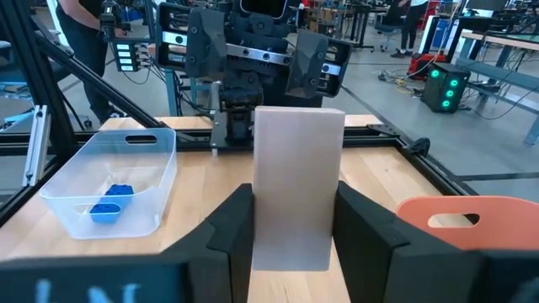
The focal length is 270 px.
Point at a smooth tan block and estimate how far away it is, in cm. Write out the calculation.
Position in the image: (298, 133)
Edge pixels: (294, 270), (300, 108)
Size in the image = √((300 - 294)² + (270 - 108)²) = 162 px
True size ≈ 5.9 cm
Distance from the camera = focal length × true size / size in the image = 270 × 5.9 / 162 = 9.8 cm
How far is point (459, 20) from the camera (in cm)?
345.0
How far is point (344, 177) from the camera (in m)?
0.522
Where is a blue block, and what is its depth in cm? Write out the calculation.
Position in the image: (105, 211)
Edge pixels: (104, 196), (121, 211)
Size in the image = √((121 - 104)² + (211 - 196)²) = 23 px
True size ≈ 3.0 cm
Distance from the camera = focal length × true size / size in the image = 270 × 3.0 / 23 = 35.2 cm
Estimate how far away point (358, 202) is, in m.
0.085
